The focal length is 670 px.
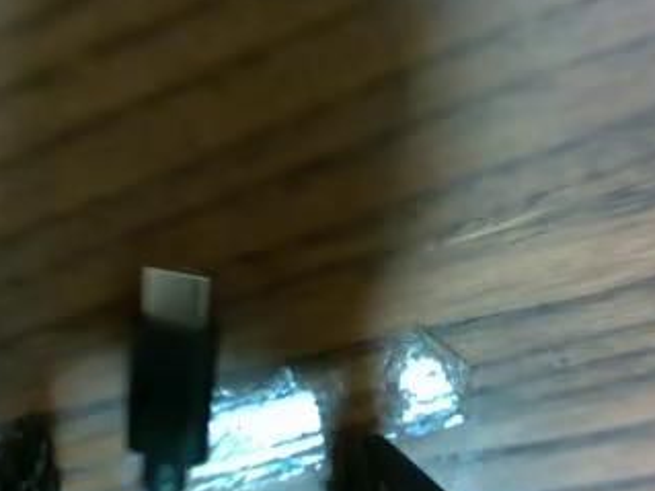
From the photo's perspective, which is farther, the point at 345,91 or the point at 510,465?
the point at 510,465

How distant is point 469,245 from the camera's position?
9.1 cm

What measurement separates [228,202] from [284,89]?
0.016 meters

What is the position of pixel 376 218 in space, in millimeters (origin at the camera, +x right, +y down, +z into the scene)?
(6, -3, 88)

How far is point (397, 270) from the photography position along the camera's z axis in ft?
0.297

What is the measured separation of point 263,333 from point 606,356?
4.7cm

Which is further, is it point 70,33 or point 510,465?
point 510,465

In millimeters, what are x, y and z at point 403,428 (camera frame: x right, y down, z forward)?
(10, 26, 100)

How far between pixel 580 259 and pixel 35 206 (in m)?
0.071

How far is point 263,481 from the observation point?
101 mm

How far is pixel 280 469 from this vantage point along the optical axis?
0.329 feet

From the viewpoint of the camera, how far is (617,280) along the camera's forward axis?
95 millimetres

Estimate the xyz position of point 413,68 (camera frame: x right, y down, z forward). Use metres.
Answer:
(0.010, -0.021, 0.081)

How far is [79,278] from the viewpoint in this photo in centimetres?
8.5

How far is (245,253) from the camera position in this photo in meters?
0.087

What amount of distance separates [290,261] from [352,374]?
0.76 inches

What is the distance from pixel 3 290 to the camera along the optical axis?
0.084 m

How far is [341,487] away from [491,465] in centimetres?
2.2

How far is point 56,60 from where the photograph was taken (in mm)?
75

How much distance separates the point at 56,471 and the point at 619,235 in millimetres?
84
